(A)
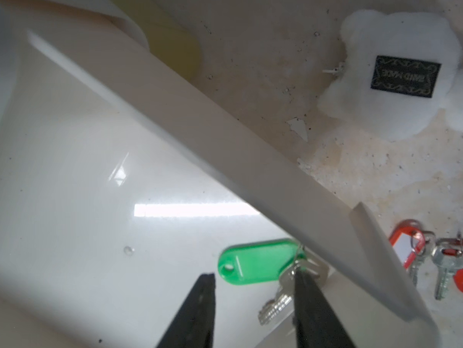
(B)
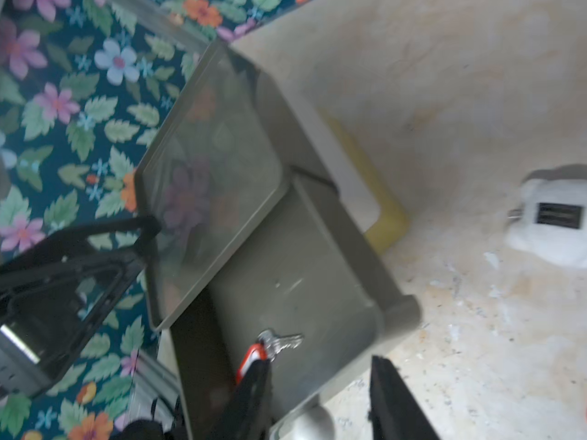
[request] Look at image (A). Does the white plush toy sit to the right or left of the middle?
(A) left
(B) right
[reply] B
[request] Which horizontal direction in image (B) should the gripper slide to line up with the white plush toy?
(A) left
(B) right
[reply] B
